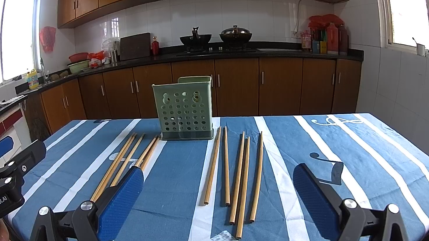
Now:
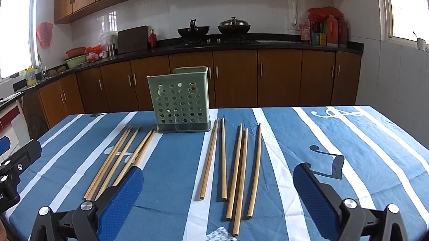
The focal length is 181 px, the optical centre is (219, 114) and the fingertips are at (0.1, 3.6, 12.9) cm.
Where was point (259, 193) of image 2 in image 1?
[261, 198]
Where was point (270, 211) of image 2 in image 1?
[271, 216]
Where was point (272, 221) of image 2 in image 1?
[273, 225]
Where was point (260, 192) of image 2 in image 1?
[261, 197]
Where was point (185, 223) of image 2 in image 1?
[189, 226]
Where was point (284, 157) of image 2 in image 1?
[285, 164]
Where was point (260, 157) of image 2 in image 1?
[262, 164]
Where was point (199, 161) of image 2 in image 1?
[203, 168]
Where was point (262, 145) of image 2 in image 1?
[264, 153]
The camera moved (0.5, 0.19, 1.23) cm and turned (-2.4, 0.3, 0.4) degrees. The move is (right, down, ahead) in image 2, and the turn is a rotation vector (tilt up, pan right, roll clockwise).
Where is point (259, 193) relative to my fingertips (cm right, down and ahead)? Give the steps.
In image 1: (261, 198)
Lens distortion: too large to triangulate
Depth ≈ 24.8 cm
Right of the camera ≈ 6.1 cm
Down from the camera ≈ 11.8 cm
From the fingertips = (right, down, depth) - fingertips = (6.1, 11.8, 24.8) - (0.1, 3.6, 12.9) = (6.0, 8.2, 11.9) cm
Is that point where the fingertips would close? no
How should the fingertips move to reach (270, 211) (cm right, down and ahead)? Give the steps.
In image 1: (271, 216)
Lens distortion: too large to triangulate
Depth ≈ 21.5 cm
Right of the camera ≈ 7.0 cm
Down from the camera ≈ 13.3 cm
From the fingertips = (right, down, depth) - fingertips = (7.0, 13.3, 21.5) - (0.1, 3.6, 12.9) = (6.9, 9.7, 8.6) cm
Is that point where the fingertips would close? no
